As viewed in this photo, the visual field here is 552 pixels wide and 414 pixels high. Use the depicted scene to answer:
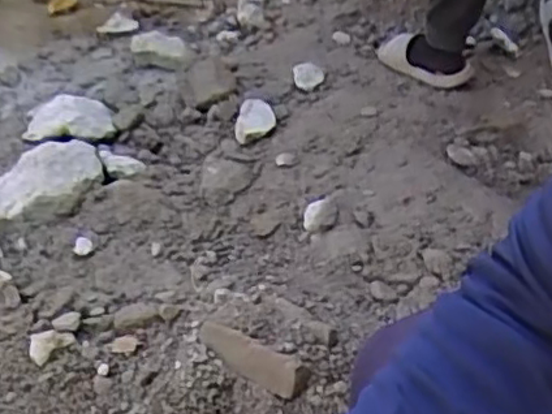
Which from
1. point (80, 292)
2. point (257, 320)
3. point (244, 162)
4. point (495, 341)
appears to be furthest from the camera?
point (244, 162)

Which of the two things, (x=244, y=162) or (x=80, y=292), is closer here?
(x=80, y=292)

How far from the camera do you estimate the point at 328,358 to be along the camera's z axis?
3.488ft

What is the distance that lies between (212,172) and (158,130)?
20.3cm

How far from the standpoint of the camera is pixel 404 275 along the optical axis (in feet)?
3.898

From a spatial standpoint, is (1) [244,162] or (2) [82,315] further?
(1) [244,162]

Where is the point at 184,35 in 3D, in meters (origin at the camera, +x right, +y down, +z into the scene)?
(-0.228, -0.425, 1.898)

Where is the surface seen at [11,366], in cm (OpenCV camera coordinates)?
(-40.3, 24.3, 114.6)

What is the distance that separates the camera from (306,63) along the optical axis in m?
1.794

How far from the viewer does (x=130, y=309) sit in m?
1.214

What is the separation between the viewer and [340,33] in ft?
6.433

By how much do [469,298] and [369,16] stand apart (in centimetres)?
178.1

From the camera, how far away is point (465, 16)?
5.407 feet

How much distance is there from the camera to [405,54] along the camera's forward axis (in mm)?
1786

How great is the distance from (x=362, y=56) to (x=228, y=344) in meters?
0.957

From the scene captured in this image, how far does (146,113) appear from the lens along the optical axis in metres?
1.646

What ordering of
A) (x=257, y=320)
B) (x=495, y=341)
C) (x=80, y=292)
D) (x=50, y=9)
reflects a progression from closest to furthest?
(x=495, y=341), (x=257, y=320), (x=80, y=292), (x=50, y=9)

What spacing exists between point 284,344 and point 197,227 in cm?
35.4

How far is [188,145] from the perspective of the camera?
5.126 ft

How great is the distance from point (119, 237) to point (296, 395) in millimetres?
464

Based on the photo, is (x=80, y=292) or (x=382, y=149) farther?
(x=382, y=149)

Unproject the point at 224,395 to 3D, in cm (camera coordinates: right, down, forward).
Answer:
(-7.3, 26.8, 107.3)

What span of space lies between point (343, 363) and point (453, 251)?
28.7cm
